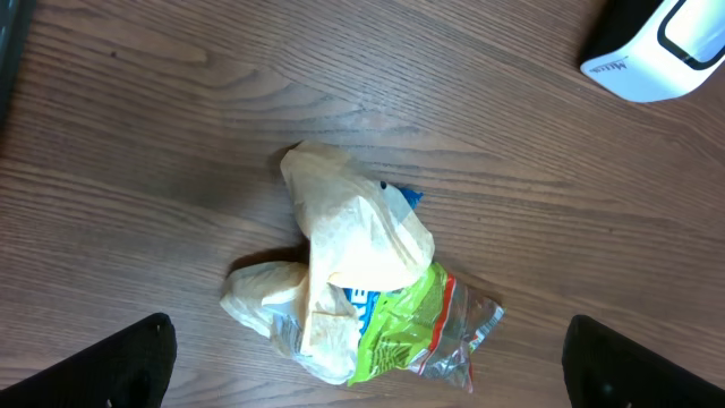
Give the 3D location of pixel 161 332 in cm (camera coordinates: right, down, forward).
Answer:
(-4.9, 3.1, 8.9)

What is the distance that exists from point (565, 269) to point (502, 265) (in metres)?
0.084

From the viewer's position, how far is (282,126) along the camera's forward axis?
0.310 m

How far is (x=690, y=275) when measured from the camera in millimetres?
466

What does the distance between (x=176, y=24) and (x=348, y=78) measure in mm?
137

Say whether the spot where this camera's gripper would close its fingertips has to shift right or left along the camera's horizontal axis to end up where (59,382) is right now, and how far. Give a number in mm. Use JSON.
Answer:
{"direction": "left", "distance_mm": 50}

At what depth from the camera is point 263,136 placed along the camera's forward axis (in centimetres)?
30.9

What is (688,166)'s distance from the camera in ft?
1.379

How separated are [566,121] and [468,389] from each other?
1.032 ft

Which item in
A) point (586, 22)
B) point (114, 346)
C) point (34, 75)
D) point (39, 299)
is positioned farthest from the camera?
point (586, 22)

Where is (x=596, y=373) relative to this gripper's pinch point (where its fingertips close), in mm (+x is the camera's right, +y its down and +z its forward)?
(51, 2, -18)

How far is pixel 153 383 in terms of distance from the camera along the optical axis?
3.39 inches

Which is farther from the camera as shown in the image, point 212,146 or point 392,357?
point 392,357

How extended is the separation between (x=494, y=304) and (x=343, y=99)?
0.269 m

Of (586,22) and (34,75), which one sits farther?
(586,22)

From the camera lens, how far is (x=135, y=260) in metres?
0.311

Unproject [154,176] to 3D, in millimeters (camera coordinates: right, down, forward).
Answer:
(-170, -23, 298)

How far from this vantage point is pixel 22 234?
11.29 inches

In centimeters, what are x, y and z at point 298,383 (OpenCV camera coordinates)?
(-6.7, 18.4, 37.7)

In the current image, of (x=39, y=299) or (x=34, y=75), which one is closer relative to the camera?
(x=34, y=75)

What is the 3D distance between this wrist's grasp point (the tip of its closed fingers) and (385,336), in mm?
270

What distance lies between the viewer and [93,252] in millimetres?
302

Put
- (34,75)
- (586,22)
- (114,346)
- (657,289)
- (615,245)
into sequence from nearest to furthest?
(114,346), (34,75), (586,22), (615,245), (657,289)

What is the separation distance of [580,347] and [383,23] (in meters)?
0.293

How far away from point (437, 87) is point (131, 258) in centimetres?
30.4

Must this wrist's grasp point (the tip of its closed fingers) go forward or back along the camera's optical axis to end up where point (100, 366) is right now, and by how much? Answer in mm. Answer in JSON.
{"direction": "back", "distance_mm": 26}

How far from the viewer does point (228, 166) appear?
0.309 m
